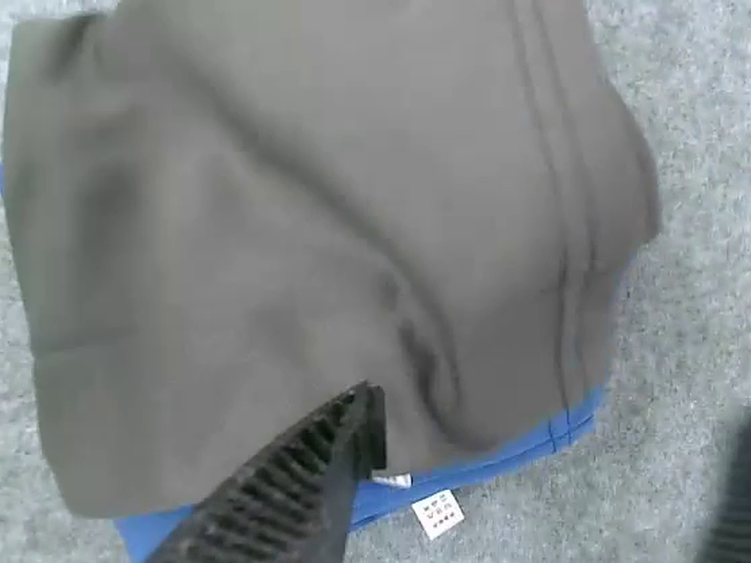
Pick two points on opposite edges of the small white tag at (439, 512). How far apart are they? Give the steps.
Real size: about 1.5 cm
Edge pixels: (421, 523), (457, 502)
Size in pixels = sqrt((457 - 421)^2 + (523 - 502)^2) = 42 px
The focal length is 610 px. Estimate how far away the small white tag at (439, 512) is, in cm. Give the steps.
Depth = focal length * real size / size in pixels = 610 * 1.5 / 42 = 21.8 cm
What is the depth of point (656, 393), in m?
0.232
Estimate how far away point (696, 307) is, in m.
0.235
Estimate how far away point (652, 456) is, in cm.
23.1
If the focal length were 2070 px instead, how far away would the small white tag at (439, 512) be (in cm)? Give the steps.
Depth = focal length * real size / size in pixels = 2070 * 1.5 / 42 = 73.9 cm
